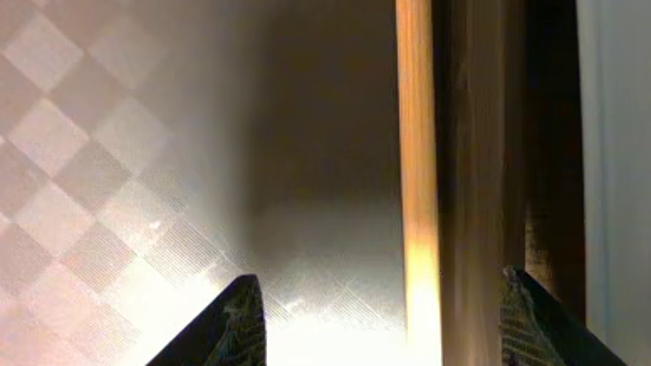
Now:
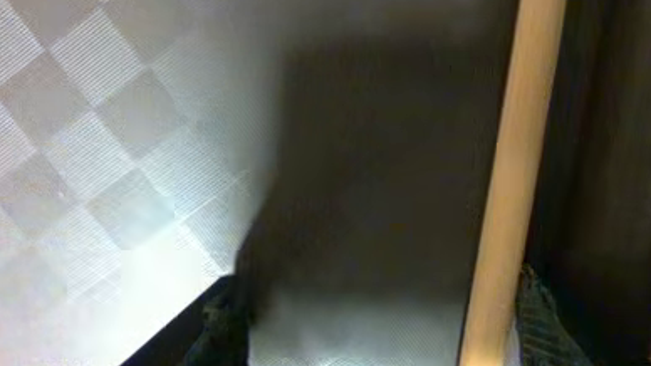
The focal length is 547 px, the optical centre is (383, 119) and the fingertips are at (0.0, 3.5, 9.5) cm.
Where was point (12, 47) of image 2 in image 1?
out of view
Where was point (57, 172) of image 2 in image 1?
[27, 156]
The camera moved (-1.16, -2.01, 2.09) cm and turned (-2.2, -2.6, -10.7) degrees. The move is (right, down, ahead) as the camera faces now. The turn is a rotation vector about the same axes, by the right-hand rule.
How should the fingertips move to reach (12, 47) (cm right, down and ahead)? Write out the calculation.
In image 1: out of view, so can't triangulate
Estimated depth ≈ 9.6 cm
Right of the camera = (x − centre x) × depth ÷ focal length = (12 − 383) × 9.6 ÷ 547 = -6.5 cm
Down from the camera = (y − centre y) × depth ÷ focal length = (47 − 119) × 9.6 ÷ 547 = -1.3 cm
From the fingertips = (right, down, depth) − fingertips = (-6.5, -1.3, 9.6) − (0.0, 3.5, 9.5) = (-6.5, -4.8, 0.1) cm
If I closed now, would that point be between the fingertips? no
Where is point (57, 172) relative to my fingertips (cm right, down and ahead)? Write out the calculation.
In image 1: (27, 156)
Lens distortion: small
Corrected for the turn = (27, 156) rotated by (2.2, 2.6, 10.7) degrees = (62, 72)
Disparity in y = 72 − 172 = -100 px
Pixels from centre = 72 − 119 = -47 px
Depth = (focal length × move down − pixels from centre × move ahead) ÷ disparity = (547 × (-2.01) − (-47) × 2.09) ÷ (-100) = (-1099.47 − (-98.23)) ÷ (-100) = -1001.24 ÷ (-100) = 10.0 cm
Right of the camera = (x − centre x) × depth ÷ focal length = (57 − 383) × 10.0 ÷ 547 = -6.0 cm
Down from the camera = (y − centre y) × depth ÷ focal length = (172 − 119) × 10.0 ÷ 547 = 1.0 cm
From the fingertips = (right, down, depth) − fingertips = (-6.0, 1.0, 10.0) − (0.0, 3.5, 9.5) = (-6.0, -2.5, 0.5) cm
If I closed now, would that point be between the fingertips? no
